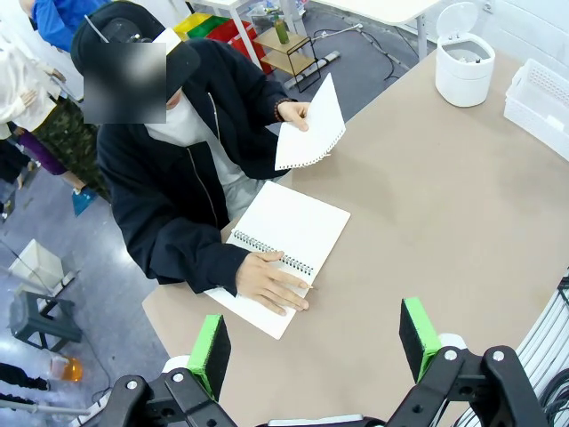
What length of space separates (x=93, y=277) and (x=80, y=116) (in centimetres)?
102.6

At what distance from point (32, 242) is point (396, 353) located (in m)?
2.237

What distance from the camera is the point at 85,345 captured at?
1631 mm

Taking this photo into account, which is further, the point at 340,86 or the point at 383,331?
the point at 340,86

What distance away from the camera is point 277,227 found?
0.656 m

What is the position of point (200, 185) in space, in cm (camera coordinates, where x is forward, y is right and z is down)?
(75.4, -19.9, -7.7)

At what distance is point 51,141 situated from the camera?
1.403 m

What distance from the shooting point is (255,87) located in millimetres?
765

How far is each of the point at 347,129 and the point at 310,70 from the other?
5.362 ft

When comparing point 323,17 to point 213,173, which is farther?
point 323,17

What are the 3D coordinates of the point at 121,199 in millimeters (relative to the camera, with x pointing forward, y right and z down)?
(617, -340, -37)

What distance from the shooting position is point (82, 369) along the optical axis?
1561mm

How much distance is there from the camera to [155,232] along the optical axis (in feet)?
2.061

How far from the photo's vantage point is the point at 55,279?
1823 mm

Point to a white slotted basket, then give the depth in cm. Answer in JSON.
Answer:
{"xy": [537, 99], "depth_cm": 60.9}

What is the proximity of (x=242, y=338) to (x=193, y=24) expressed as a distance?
262.6cm

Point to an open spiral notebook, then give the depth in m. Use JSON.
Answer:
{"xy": [288, 236], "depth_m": 0.642}

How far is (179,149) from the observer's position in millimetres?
678

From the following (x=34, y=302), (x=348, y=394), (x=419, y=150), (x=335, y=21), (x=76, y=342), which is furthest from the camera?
(x=335, y=21)
